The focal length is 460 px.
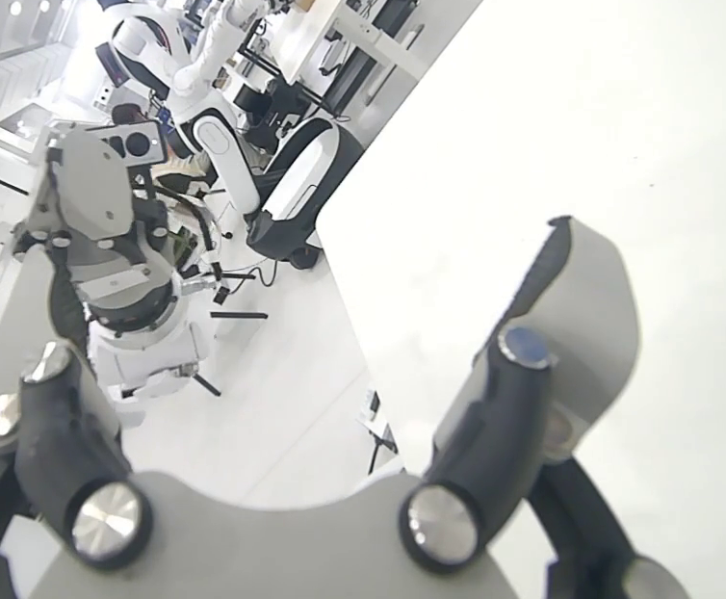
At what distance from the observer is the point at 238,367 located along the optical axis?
2.470m

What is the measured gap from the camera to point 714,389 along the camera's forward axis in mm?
261

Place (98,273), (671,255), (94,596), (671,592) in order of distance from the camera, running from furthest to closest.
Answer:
(671,255) → (98,273) → (671,592) → (94,596)

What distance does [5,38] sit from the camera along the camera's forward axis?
4.153m

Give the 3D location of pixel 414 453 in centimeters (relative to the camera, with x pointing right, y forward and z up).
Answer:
(3.9, 38.5, -11.8)

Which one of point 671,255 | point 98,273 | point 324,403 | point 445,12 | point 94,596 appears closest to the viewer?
point 94,596

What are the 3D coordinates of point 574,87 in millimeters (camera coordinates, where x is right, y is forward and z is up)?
(186, 392, 190)

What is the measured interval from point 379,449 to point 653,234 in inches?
47.07

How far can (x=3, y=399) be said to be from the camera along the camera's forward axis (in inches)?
3.04

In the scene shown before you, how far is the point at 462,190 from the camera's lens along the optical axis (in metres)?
0.457

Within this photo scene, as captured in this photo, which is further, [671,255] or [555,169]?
[555,169]

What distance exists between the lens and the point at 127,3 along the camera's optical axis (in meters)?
1.337

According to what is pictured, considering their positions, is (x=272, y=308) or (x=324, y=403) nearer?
(x=324, y=403)

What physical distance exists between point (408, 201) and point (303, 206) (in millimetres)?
1373

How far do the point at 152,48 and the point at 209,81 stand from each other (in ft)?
0.847

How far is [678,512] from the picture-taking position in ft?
0.842

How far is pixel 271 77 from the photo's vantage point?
3042mm

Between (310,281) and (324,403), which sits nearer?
(324,403)

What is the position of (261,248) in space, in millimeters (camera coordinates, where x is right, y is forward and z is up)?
(-458, 1968, 246)

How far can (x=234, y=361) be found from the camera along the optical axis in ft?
8.418

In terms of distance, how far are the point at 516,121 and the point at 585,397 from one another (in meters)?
0.406

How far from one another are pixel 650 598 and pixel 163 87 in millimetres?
1890

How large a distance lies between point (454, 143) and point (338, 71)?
2.704 m
